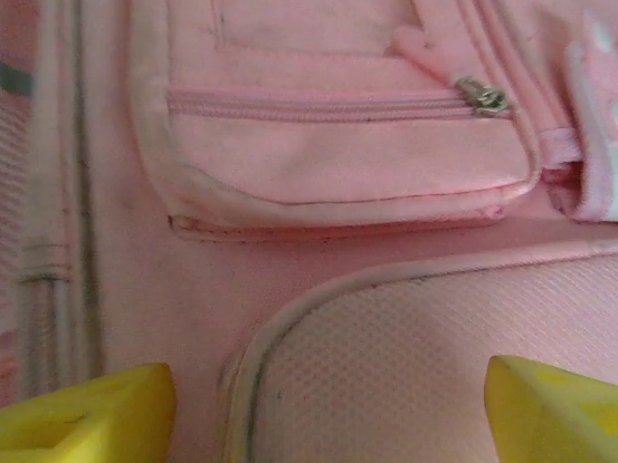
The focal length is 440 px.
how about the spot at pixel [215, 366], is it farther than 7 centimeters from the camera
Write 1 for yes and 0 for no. 1
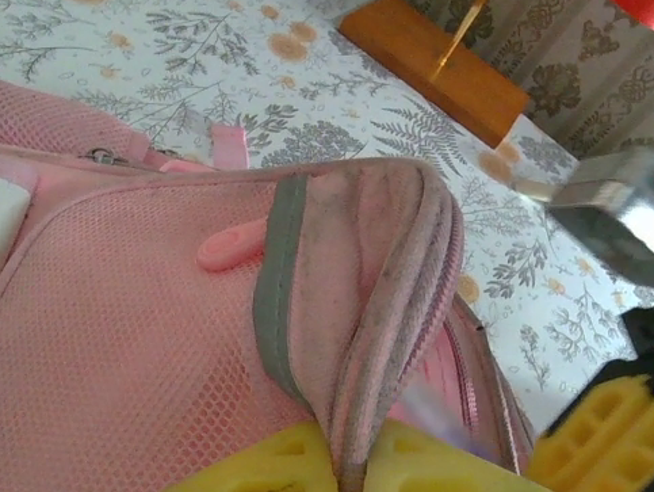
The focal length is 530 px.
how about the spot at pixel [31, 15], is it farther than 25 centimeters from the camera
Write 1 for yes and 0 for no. 1
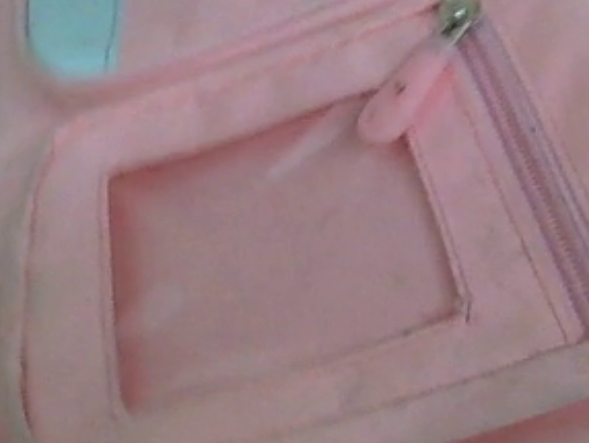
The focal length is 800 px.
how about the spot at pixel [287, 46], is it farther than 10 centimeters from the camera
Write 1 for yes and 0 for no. 1
